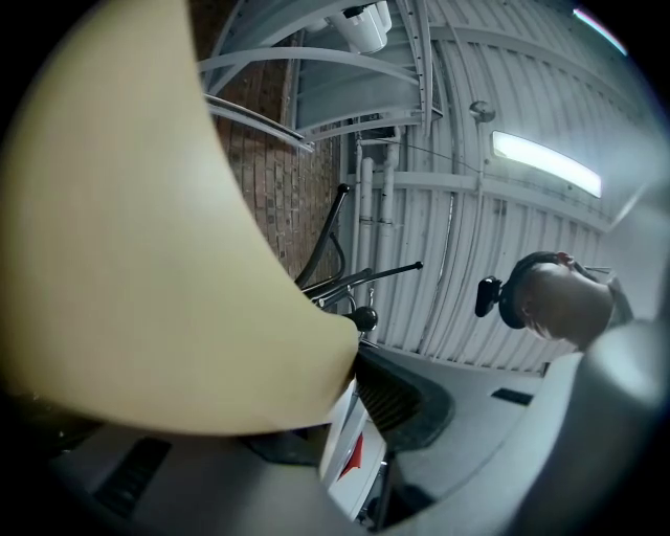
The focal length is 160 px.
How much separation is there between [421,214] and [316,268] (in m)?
1.12

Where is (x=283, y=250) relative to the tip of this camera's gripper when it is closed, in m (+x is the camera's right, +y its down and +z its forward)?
(-0.305, -0.169, 0.741)

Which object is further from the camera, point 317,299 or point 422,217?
point 422,217

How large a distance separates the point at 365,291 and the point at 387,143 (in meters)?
1.28

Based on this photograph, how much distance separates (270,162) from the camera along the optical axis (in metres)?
0.65

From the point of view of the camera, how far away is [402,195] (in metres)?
1.40

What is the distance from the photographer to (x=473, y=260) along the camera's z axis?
1236 mm

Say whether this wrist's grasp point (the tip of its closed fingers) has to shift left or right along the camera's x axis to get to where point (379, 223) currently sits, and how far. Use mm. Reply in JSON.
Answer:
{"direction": "right", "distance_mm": 332}

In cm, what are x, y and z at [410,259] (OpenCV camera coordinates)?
(76.2, -12.7, 153.4)

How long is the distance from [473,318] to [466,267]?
0.61 metres

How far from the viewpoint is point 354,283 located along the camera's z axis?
0.37 m

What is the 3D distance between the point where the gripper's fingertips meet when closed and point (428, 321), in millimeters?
1894

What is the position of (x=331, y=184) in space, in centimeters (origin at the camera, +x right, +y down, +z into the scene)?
(-4.2, -69.2, 116.7)

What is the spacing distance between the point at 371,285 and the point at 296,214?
2.972 ft

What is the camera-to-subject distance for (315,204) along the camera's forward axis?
1.04 metres

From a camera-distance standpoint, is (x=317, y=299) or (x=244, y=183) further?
(x=244, y=183)

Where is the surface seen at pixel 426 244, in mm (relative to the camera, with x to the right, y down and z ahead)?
(887, -267, 1428)

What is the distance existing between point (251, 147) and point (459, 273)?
6.057 feet

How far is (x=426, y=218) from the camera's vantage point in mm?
1362

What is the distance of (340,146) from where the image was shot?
3.824ft

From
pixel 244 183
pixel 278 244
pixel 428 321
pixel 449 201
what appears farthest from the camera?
pixel 428 321

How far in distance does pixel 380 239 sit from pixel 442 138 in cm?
118.4

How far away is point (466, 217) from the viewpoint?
3.843 ft

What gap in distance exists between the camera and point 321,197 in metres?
1.09

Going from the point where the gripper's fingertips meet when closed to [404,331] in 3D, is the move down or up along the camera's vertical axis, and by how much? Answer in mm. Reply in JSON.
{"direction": "down", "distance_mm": 677}

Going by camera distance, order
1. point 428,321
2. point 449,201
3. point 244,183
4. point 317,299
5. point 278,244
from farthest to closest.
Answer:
point 428,321
point 449,201
point 278,244
point 244,183
point 317,299

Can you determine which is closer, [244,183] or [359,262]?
[244,183]
